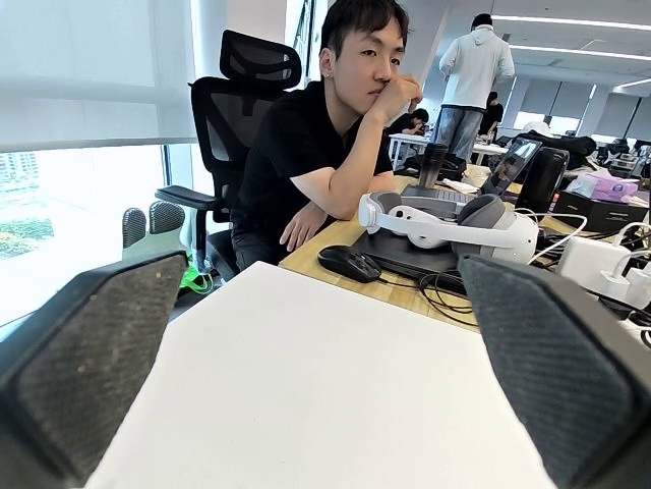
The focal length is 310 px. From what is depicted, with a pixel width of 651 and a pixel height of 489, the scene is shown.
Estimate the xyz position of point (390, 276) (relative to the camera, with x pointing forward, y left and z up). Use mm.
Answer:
(501, -109, -39)

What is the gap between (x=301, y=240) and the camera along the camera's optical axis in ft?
2.704

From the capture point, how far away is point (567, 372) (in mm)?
54

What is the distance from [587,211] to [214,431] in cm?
114.0

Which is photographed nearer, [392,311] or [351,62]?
[392,311]

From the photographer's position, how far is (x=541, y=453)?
0.060 meters

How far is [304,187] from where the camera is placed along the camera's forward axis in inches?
29.07

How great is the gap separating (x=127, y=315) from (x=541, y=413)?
88 mm

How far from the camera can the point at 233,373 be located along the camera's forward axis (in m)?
0.285

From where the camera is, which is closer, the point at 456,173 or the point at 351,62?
the point at 351,62

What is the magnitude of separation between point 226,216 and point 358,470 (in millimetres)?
1009

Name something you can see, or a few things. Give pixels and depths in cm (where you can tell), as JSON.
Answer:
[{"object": "wooden desk", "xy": [392, 290], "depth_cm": 46.3}, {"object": "mouse", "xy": [349, 262], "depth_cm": 48.1}, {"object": "black office chair", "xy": [250, 91]}]

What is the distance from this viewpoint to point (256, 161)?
864 millimetres

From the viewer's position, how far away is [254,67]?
1.088 metres

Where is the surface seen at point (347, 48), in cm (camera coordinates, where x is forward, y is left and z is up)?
(66.7, -5.3, 44.0)

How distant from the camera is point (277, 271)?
18.01 inches

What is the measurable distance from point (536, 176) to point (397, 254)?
0.680 m

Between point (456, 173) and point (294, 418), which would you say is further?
point (456, 173)
